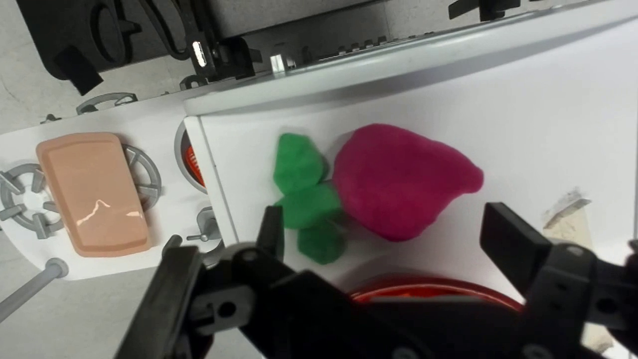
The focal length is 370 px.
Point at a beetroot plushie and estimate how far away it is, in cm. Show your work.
Position in the image: (401, 175)
Edges: (348, 140), (441, 211)
Size in pixels = sqrt((441 - 348)^2 + (211 - 140)^2) = 117 px
Physical size ≈ 5.8 cm
Depth = focal length * physical size / size in pixels = 370 * 5.8 / 117 = 18.3 cm
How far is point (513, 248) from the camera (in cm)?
13.1
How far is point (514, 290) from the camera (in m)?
0.23
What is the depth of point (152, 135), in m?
0.62
